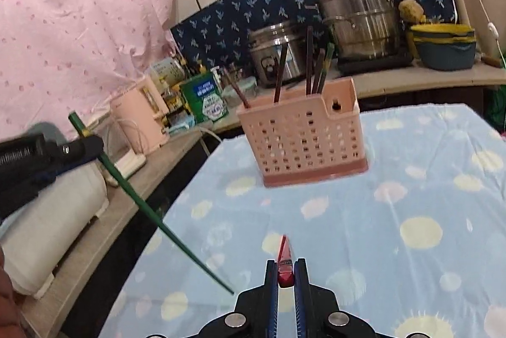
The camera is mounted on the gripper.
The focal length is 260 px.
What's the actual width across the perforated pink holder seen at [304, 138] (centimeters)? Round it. 18 cm
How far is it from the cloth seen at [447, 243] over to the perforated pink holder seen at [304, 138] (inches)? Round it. 10 in
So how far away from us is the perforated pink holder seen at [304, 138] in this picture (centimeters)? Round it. 39 cm
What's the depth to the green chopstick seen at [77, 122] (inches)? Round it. 6 in
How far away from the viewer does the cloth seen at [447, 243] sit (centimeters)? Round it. 26 cm
